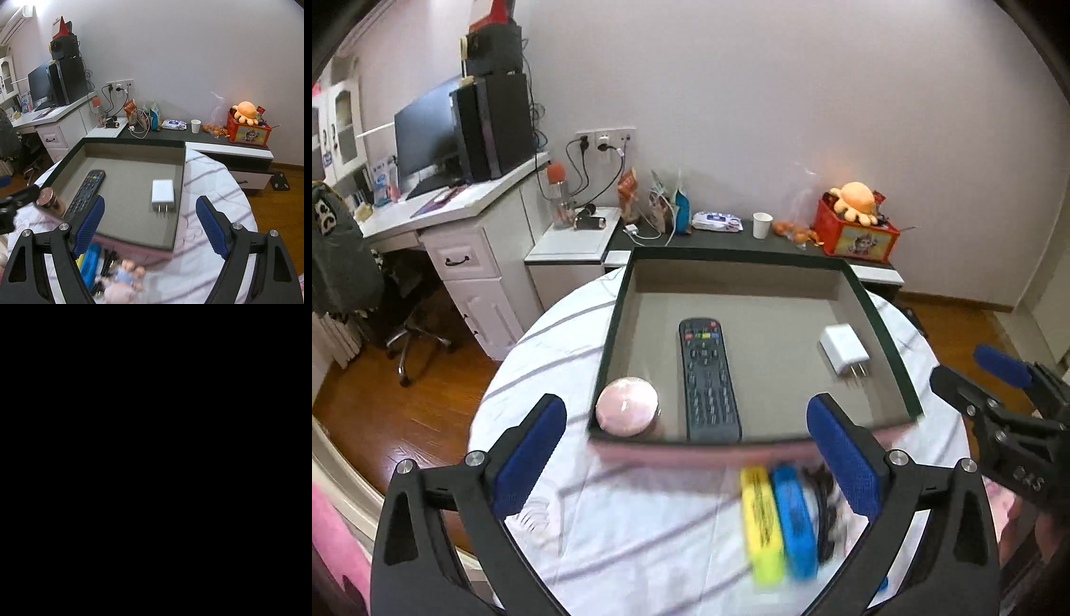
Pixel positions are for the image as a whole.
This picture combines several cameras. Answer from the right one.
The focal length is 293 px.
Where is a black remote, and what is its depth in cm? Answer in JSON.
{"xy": [709, 375], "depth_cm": 25.9}
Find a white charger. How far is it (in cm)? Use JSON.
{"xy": [843, 349], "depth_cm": 27.2}
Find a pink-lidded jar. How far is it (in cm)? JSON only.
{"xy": [627, 412], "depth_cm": 19.2}
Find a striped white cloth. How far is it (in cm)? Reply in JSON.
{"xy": [621, 522], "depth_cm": 17.6}
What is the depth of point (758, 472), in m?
0.201
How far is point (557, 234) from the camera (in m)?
1.006
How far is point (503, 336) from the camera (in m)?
0.968
